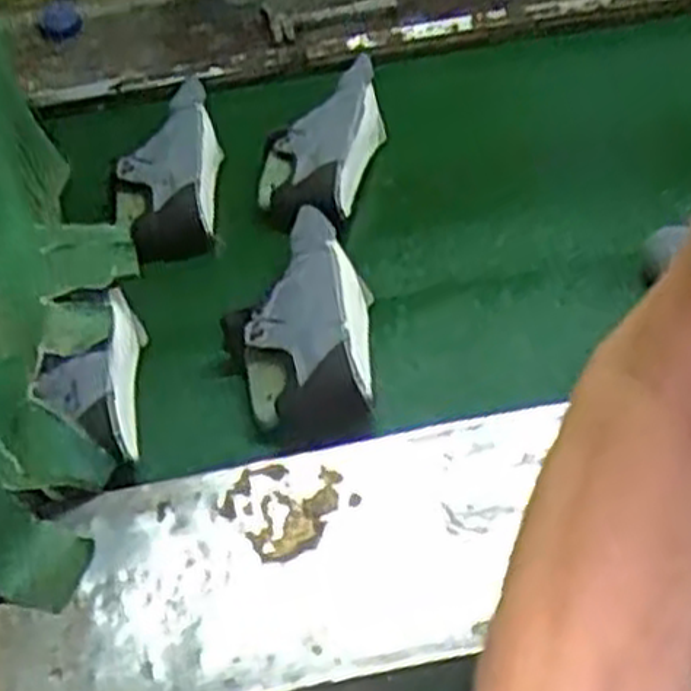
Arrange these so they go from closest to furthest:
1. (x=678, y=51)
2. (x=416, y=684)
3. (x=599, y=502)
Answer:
(x=599, y=502) < (x=416, y=684) < (x=678, y=51)

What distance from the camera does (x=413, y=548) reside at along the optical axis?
0.896m

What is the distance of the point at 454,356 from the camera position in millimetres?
1130

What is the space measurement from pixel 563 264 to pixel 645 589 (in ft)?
2.774

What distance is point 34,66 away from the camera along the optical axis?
1518 millimetres

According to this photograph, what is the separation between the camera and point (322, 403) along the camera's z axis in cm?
104.8

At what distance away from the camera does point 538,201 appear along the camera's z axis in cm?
138.8

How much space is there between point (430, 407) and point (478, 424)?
133 millimetres

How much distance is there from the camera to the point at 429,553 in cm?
89.2

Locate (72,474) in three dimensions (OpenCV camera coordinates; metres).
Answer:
(-0.249, 0.117, 0.951)

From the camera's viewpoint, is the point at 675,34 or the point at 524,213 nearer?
the point at 524,213

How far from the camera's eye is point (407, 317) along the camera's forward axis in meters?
1.170

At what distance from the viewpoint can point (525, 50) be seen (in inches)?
58.71

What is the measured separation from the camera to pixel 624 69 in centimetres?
149.5

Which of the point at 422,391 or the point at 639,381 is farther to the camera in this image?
the point at 422,391

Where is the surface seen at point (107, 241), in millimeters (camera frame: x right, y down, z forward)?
(-257, -112, 1129)

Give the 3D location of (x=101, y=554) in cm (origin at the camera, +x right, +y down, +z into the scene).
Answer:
(-20.7, 17.8, 89.0)

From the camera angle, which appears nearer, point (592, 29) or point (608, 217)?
point (608, 217)

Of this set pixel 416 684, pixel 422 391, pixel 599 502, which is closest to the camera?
pixel 599 502

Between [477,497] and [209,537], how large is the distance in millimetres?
237

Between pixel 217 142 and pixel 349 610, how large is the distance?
0.670m

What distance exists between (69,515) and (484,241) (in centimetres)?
61.9

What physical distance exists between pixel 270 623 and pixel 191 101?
736 millimetres
